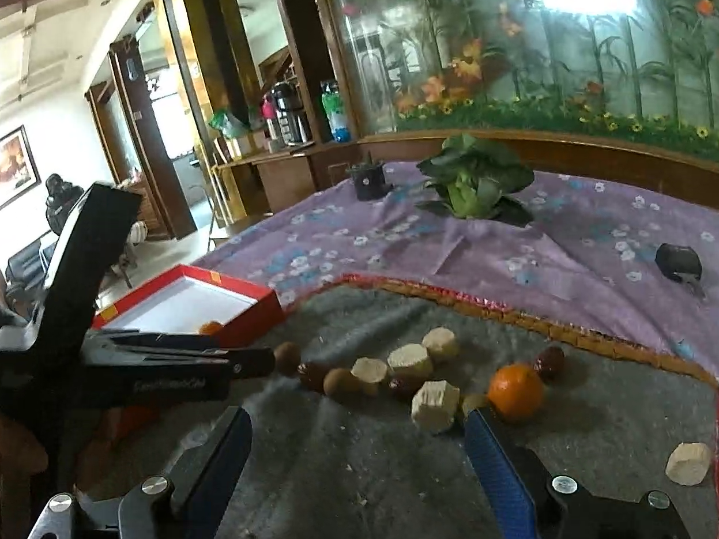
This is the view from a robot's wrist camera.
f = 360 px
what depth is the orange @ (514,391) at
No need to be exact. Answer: approx. 18 cm
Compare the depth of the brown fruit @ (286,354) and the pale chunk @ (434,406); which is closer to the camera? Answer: the pale chunk
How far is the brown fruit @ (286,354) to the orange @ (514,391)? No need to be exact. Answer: approx. 17 cm
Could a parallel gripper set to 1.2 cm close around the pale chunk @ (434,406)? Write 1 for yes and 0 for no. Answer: 0
